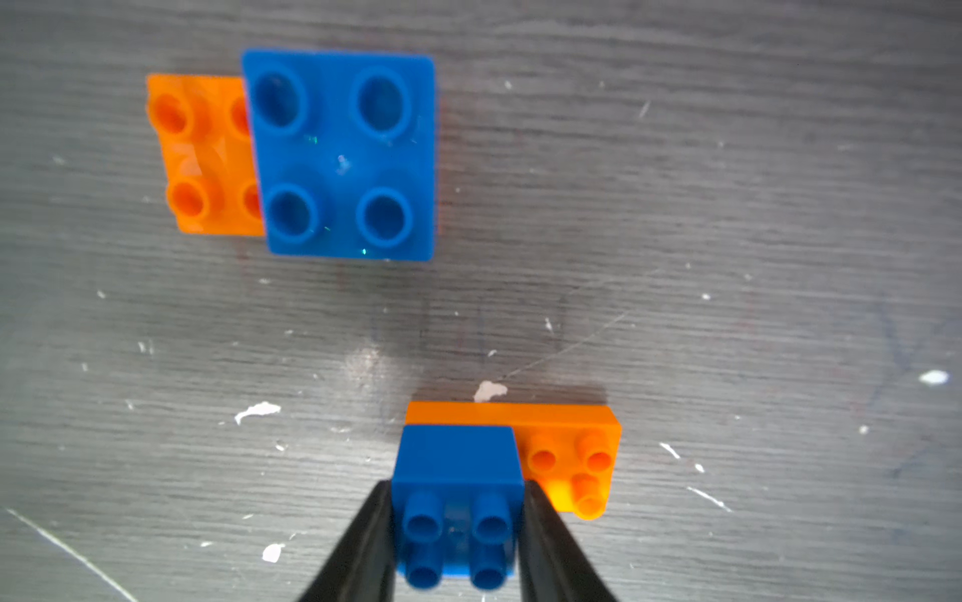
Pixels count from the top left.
- I'm aiming for the blue square at pixel x=338, y=109: left or right from here?
- Left
- As the gripper's camera sees it, which way, up or down, to aim at the free blue brick at pixel x=459, y=481?
- Up
- In the gripper's frame of reference, is the blue square at pixel x=338, y=109 up or down from the jaws' axis, and how much?
- 3.5 in up
